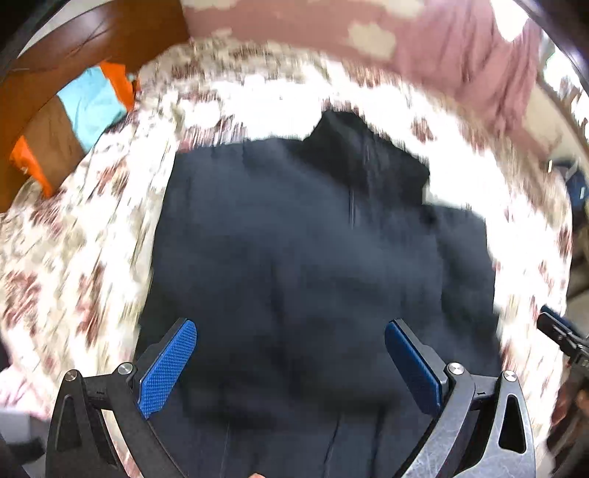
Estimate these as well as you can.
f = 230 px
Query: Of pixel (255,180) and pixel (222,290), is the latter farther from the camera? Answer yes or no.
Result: No
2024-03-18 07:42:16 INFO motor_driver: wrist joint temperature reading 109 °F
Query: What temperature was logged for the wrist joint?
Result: 109 °F
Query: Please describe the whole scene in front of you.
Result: A dark, high-necked garment is spread out on a bed with a cream and reddish-brown patterned cover, and my two gripper fingers with blue pads reach in from the bottom. A piece of orange, light blue and brown fabric lies at the upper left by a dark brown wooden panel. Pink fabric hangs at the upper right, and part of another dark gripper-like device shows at the right edge.
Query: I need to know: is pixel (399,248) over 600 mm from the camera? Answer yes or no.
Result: No
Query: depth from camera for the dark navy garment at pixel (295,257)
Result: 225 mm
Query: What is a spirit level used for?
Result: It is used to check whether a surface is perfectly horizontal or vertical.
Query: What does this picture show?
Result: It shows a dark garment laid out on a patterned bed cover, with my gripper's blue-padded fingers in the foreground.
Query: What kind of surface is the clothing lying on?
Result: It is lying on a bed with a patterned cover.
